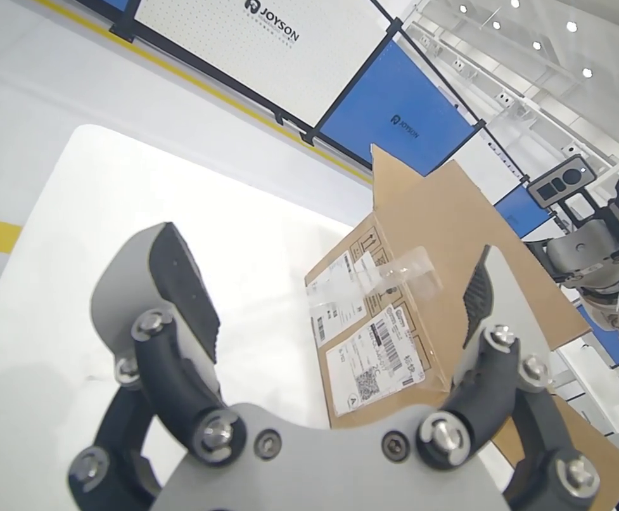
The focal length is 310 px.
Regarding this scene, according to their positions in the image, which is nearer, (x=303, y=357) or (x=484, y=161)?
(x=303, y=357)

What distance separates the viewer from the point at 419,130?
112.63 inches

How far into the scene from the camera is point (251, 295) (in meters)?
0.403

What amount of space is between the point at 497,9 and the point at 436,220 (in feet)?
26.911

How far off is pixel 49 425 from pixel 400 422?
267 millimetres

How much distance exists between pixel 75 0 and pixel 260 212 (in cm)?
230.6

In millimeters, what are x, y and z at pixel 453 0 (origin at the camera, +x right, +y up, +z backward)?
(3335, 5961, -6226)

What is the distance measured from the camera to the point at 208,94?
6.797ft

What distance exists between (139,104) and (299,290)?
5.398 ft

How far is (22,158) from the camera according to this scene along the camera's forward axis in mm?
1003

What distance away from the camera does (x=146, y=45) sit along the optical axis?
1.909m

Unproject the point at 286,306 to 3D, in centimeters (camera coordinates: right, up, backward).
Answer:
(-3.1, -7.0, -42.8)

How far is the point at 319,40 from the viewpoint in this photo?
6.759 ft

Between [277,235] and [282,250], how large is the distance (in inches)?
1.24

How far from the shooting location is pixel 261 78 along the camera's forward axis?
7.199 ft

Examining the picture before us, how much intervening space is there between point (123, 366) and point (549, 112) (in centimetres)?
769.5

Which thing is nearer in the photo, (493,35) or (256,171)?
(256,171)

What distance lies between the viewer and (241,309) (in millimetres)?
381

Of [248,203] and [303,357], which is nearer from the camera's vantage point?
[303,357]

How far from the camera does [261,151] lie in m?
2.082

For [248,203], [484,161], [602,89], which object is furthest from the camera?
[602,89]

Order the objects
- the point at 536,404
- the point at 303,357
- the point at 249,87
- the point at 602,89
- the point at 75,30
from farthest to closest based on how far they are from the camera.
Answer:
the point at 602,89, the point at 249,87, the point at 75,30, the point at 303,357, the point at 536,404

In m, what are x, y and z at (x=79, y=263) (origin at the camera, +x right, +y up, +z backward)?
(-0.218, -0.008, -0.293)
